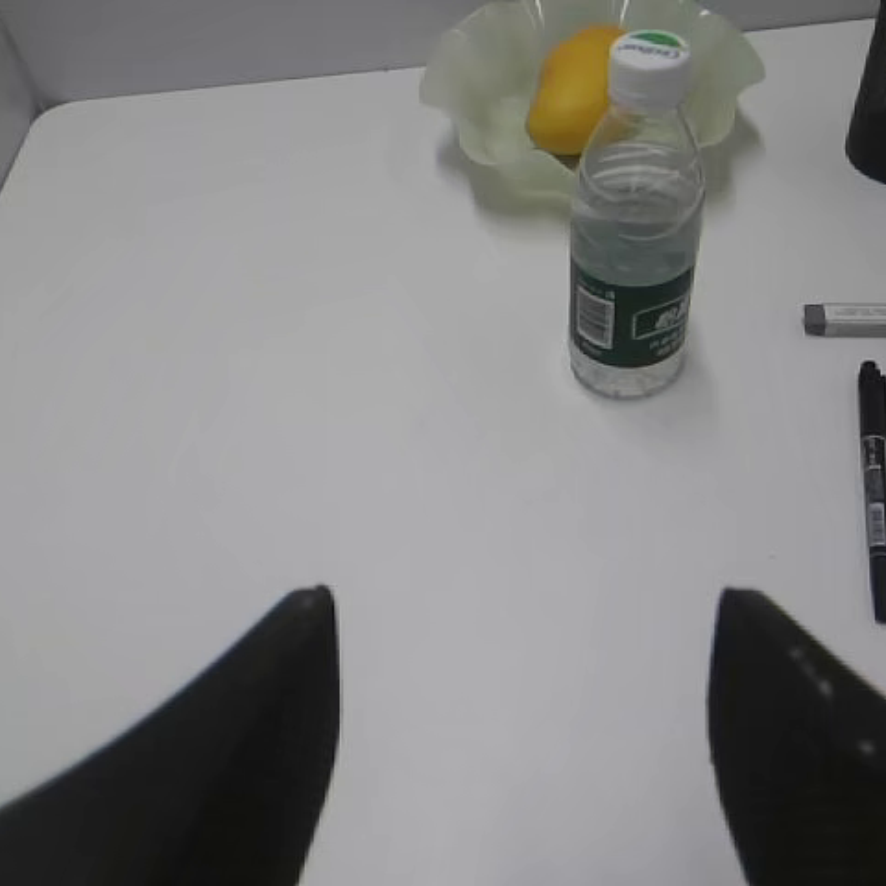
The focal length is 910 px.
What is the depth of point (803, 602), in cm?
37.7
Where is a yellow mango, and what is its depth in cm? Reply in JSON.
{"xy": [567, 109], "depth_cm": 55.4}
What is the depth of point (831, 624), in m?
0.370
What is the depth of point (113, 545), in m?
0.417
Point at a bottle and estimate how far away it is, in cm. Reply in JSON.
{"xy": [641, 183], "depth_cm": 36.7}
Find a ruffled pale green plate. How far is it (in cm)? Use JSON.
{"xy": [486, 63], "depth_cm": 61.6}
